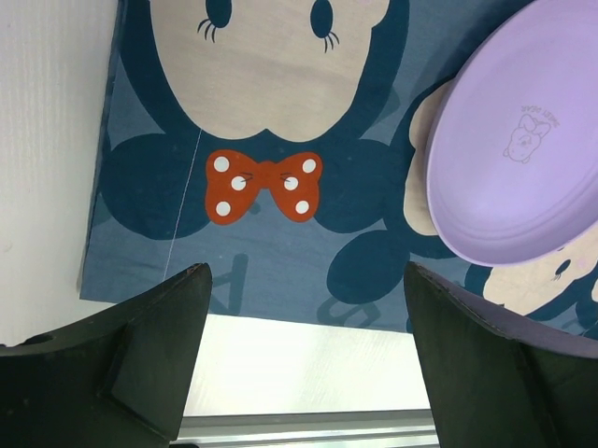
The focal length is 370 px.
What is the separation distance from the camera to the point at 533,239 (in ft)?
1.005

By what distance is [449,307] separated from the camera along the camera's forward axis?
10.0 cm

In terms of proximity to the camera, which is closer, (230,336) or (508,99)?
(508,99)

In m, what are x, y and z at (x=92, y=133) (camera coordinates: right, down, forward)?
(-0.115, -0.050, 0.198)

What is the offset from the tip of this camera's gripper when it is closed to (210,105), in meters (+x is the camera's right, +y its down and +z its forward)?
(-0.054, -0.087, 0.057)

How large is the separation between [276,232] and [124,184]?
3.97 inches

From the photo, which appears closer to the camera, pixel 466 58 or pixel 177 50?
pixel 177 50

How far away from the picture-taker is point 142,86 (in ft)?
0.633

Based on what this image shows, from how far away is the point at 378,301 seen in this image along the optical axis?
1.036ft

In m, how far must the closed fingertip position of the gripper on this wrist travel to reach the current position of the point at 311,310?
0.161

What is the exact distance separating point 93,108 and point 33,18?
0.146ft

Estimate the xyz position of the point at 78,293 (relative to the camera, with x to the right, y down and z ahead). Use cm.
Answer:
(-15.1, 4.6, 24.2)

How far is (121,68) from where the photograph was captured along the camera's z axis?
0.187m

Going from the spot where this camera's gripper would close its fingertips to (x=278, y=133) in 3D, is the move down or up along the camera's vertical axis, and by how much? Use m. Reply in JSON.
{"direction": "up", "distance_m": 0.075}

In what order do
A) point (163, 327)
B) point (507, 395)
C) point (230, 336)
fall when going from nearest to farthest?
point (507, 395) → point (163, 327) → point (230, 336)

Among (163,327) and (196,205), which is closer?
(163,327)

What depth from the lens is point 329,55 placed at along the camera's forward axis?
209 millimetres

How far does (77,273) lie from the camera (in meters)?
0.236

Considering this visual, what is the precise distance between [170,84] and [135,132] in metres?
0.034

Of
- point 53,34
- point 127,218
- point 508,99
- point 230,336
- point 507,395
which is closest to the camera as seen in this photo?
point 507,395

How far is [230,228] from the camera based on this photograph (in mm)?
247

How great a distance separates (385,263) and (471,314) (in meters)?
0.209

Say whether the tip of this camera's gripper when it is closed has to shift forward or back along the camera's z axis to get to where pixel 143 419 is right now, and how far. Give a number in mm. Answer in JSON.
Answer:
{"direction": "back", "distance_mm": 59}

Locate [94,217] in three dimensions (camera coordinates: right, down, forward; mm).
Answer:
(-127, -4, 220)

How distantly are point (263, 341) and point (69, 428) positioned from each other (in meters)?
0.247

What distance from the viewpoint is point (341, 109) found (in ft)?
0.741

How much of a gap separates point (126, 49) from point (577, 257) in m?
0.420
